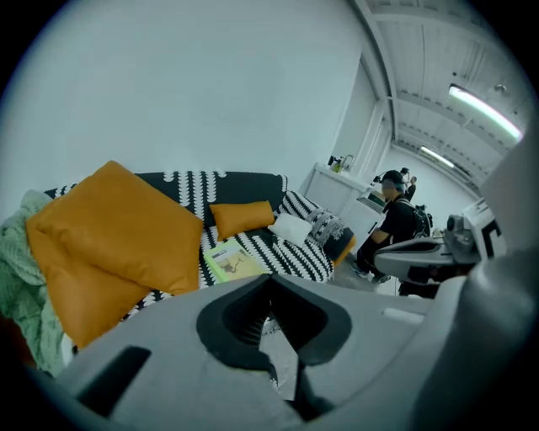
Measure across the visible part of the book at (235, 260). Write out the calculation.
Physical size ≈ 17.1 cm
Edge pixels: (211, 271), (250, 254)
Apparent size = sqrt((250 - 211)^2 + (271 - 254)^2) = 43 px
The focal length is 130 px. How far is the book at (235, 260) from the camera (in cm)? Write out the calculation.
Depth = focal length * physical size / apparent size = 130 * 17.1 / 43 = 51.7 cm
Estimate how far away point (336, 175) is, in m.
1.054
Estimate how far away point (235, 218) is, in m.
0.638
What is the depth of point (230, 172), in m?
0.685
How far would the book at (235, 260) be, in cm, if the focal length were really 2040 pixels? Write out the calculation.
Depth = focal length * physical size / apparent size = 2040 * 17.1 / 43 = 811.3 cm
